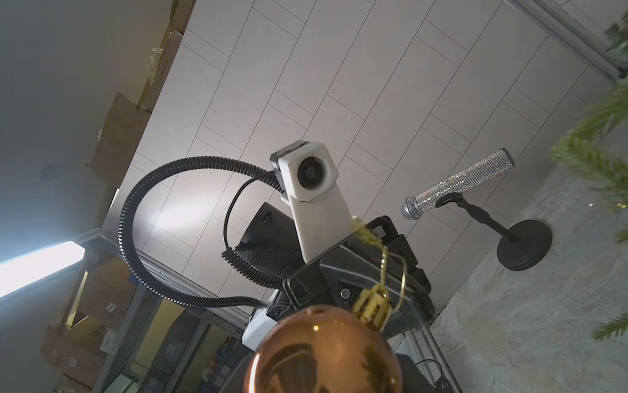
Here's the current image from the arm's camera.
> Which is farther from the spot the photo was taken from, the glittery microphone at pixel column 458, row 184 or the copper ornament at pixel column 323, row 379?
the glittery microphone
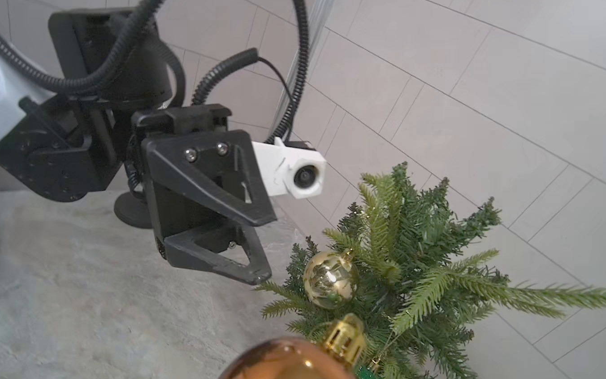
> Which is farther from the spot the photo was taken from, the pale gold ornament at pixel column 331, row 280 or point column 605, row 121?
point column 605, row 121
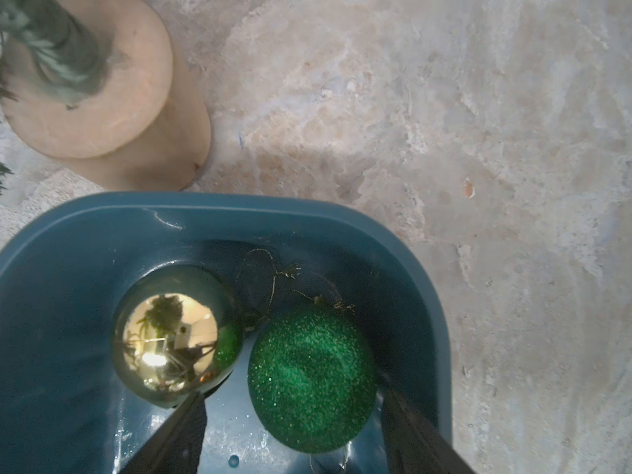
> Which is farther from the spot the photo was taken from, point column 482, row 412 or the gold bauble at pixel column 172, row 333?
point column 482, row 412
